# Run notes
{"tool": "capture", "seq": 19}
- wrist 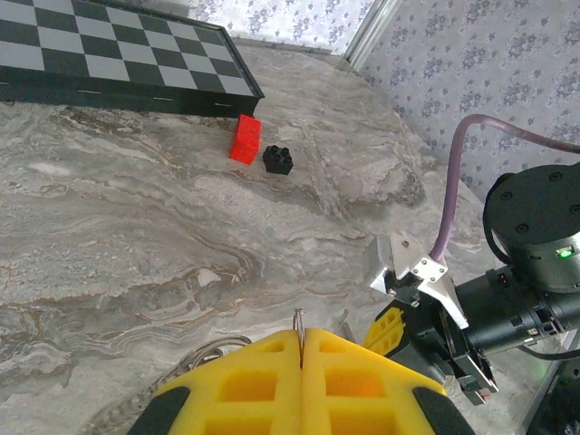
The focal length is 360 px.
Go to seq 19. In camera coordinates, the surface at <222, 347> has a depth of 0.30 metres.
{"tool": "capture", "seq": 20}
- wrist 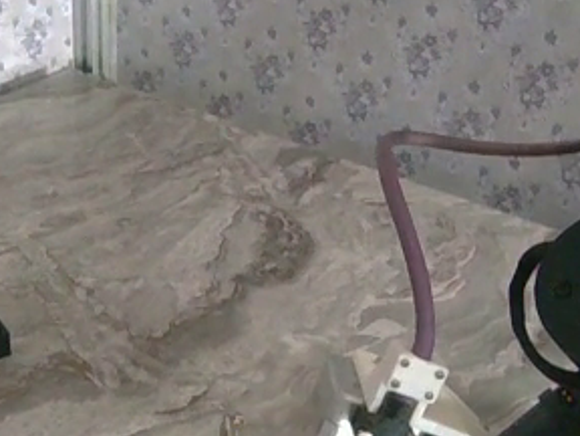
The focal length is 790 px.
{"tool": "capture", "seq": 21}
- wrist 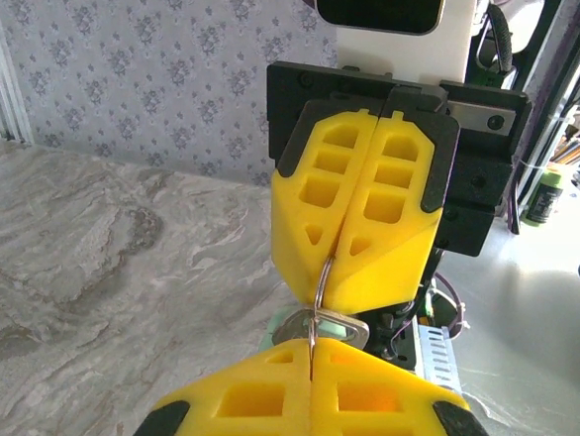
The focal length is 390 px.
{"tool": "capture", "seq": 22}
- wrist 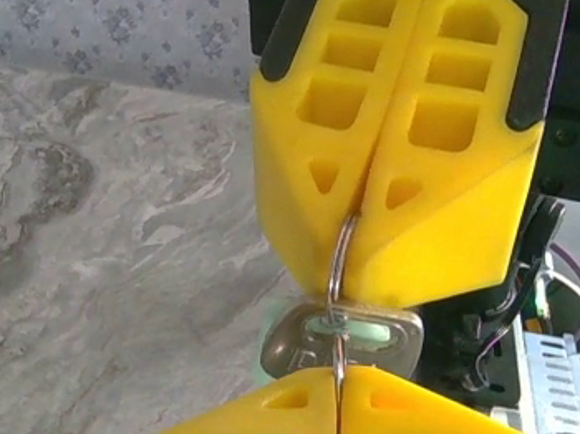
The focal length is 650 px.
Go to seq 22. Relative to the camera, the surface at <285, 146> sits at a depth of 0.11 metres.
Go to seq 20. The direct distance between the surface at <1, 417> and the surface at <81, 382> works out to 0.05 metres.
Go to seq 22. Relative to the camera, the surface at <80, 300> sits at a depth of 0.49 metres.
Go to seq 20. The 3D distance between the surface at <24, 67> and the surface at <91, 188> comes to 0.30 metres.
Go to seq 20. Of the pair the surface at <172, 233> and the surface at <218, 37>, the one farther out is the surface at <218, 37>.
